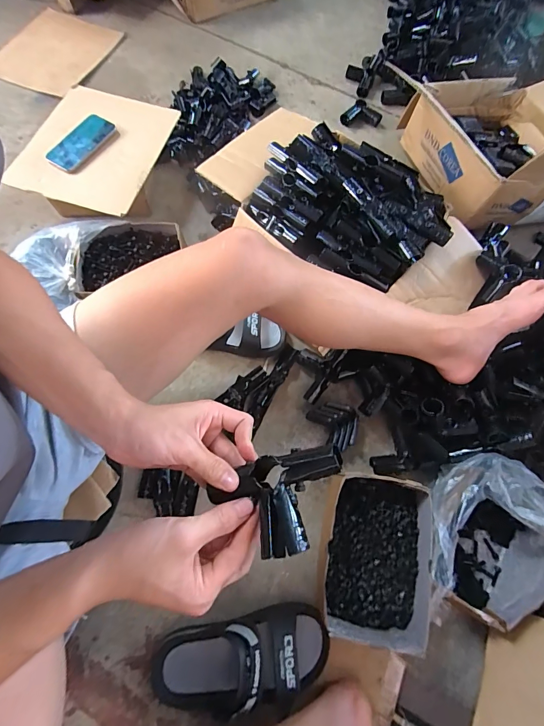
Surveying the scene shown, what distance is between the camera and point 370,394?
2.239 feet

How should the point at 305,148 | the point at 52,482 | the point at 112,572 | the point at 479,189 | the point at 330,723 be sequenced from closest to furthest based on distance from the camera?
the point at 112,572 → the point at 52,482 → the point at 330,723 → the point at 305,148 → the point at 479,189

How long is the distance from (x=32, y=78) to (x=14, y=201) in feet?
1.405

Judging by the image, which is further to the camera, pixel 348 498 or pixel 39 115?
pixel 39 115

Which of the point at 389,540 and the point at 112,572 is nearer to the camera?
the point at 112,572

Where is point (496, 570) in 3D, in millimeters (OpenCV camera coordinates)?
(379, 333, 647)

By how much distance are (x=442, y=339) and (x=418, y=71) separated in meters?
0.854

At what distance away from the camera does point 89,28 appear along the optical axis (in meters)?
0.952

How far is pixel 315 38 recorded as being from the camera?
37.51 inches

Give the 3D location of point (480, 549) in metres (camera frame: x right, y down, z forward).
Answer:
(0.356, 0.302, 0.651)

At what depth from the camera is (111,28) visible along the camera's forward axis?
95.1 cm

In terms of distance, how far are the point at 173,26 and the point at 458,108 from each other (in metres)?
0.868

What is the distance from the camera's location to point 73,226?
65.8 centimetres

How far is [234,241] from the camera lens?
1.518 ft

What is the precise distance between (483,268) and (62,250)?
0.801 m

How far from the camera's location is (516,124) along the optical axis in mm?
852

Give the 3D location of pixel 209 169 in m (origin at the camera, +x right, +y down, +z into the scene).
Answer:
(-0.123, -0.399, 0.677)

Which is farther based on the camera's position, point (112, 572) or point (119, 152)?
point (119, 152)

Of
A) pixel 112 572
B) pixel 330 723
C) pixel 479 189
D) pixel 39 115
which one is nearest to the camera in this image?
pixel 112 572

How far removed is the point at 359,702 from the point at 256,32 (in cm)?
154.1

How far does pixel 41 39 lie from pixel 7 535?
1.313 metres

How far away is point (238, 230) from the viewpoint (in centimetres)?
47.1

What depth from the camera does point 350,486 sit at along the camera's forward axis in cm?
60.6
